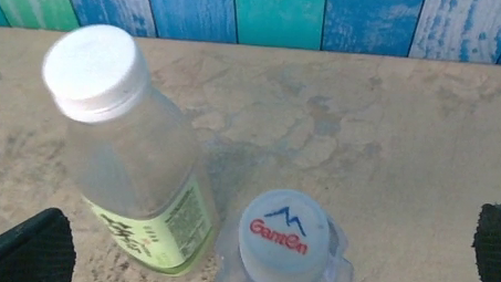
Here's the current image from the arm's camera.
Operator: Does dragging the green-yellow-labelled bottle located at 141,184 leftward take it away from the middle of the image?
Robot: Yes.
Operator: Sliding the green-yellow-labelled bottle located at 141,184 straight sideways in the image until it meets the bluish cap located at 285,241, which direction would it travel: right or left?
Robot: Right.
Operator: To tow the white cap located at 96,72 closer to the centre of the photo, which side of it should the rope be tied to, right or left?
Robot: Right.
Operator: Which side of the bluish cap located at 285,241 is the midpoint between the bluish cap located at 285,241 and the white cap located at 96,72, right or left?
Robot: Left.
